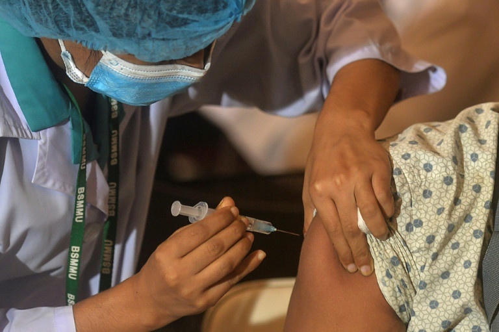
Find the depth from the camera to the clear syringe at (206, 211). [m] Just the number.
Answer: 0.849
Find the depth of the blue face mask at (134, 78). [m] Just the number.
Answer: 0.793
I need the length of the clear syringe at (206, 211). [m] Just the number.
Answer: 0.138
